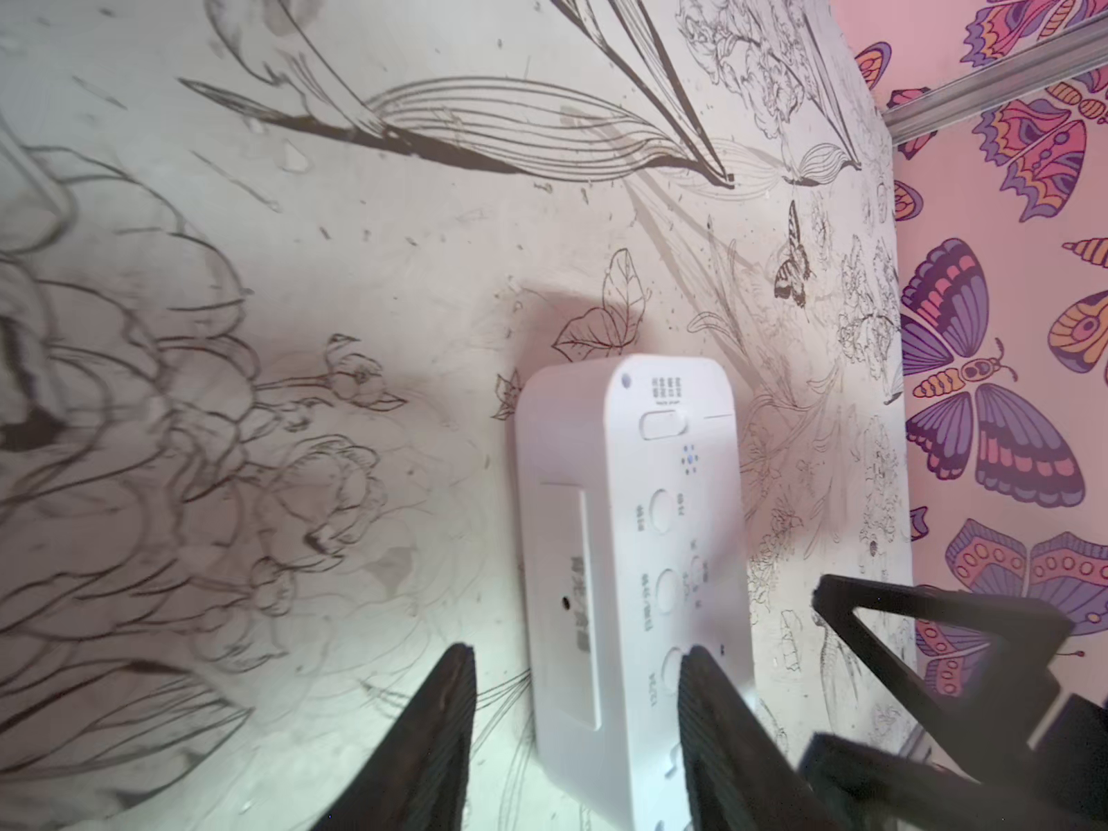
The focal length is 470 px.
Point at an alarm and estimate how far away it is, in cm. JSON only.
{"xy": [631, 504], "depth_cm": 13.2}
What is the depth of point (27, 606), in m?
0.09
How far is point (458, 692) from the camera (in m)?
0.08
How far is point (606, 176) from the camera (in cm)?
20.7
